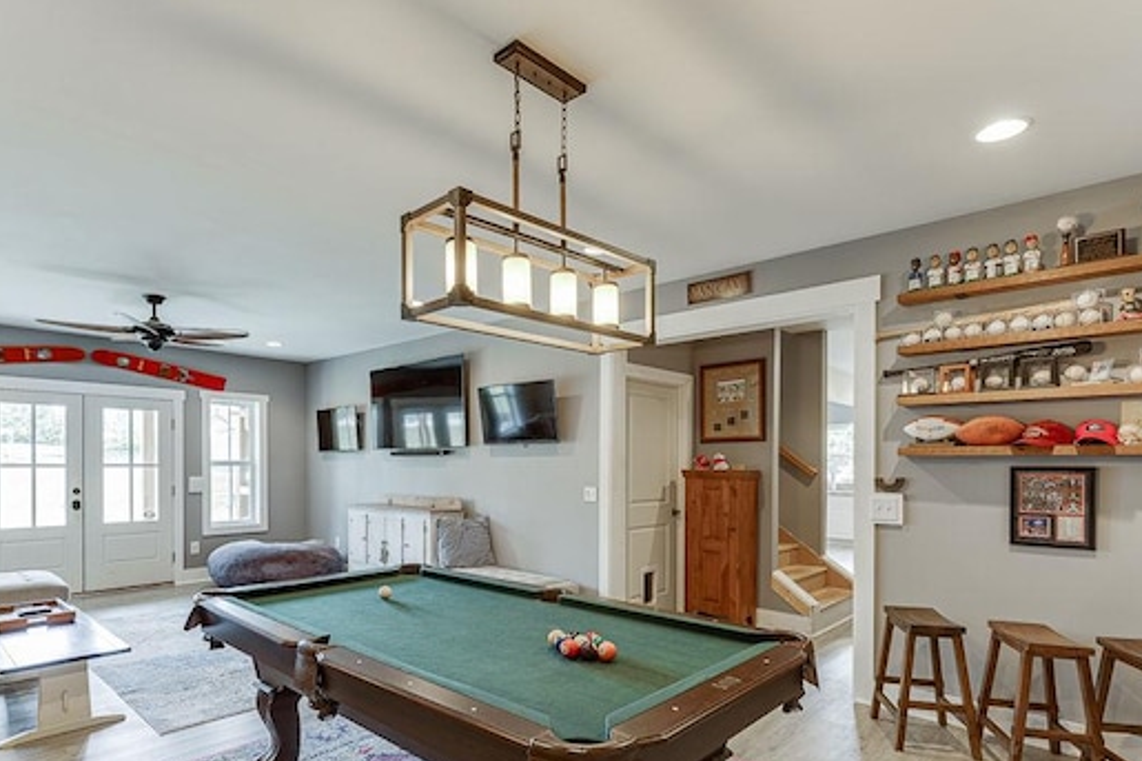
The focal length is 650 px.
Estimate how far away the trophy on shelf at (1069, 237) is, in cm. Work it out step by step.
Edge pixels: (1068, 215), (1070, 265)
Actual size ≈ 22.3 cm
Size in the image = √((1070 - 1068)² + (265 - 215)²) = 50 px
Depth = focal length × actual size / size in the image = 650 × 22.3 / 50 = 289.9 cm
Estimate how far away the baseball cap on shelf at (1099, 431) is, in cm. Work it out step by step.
Edge pixels: (1074, 431), (1118, 433)
Actual size ≈ 19.2 cm
Size in the image = √((1118 - 1074)² + (433 - 431)²) = 44 px
Depth = focal length × actual size / size in the image = 650 × 19.2 / 44 = 283.6 cm
